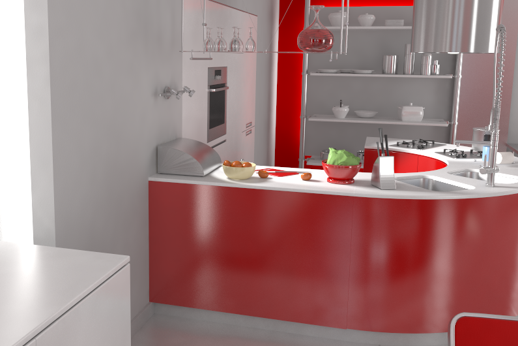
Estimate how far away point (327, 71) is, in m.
6.55
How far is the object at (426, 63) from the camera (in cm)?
622.6
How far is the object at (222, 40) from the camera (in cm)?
353.1
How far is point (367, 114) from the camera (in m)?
6.68
